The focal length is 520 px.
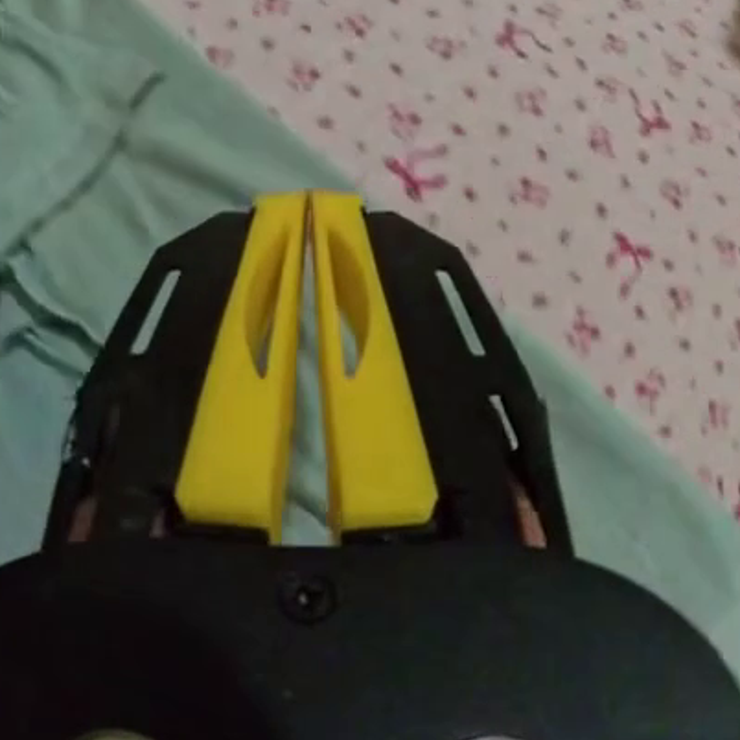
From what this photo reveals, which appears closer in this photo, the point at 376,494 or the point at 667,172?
the point at 376,494

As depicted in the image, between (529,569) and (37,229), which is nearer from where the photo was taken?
(529,569)

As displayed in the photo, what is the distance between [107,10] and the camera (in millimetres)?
199

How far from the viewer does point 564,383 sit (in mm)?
224

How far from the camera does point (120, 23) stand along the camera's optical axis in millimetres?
201

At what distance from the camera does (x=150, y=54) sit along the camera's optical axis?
0.664 feet

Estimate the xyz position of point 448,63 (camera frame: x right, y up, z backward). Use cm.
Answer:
(4.4, 15.1, -22.9)

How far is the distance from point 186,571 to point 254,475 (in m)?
0.018

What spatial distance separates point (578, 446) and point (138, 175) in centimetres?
22.7

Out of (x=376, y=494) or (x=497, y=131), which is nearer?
(x=376, y=494)

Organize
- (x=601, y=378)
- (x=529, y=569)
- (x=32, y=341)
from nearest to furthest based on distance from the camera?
(x=529, y=569)
(x=32, y=341)
(x=601, y=378)

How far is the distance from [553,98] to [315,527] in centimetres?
23.4

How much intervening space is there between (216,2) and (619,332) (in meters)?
0.263

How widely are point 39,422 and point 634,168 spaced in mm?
307

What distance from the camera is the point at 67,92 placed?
0.195 m

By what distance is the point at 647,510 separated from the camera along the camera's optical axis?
224 mm

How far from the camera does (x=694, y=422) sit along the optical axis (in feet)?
0.773

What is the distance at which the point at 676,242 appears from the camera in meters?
0.242

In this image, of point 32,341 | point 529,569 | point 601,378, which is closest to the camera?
point 529,569

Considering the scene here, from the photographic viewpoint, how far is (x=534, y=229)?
0.749 feet

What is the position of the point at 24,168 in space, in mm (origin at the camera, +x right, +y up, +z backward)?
(-160, 84, -191)

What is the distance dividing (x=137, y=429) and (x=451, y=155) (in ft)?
0.661

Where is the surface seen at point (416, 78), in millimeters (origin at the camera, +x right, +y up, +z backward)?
(27, 140, -225)
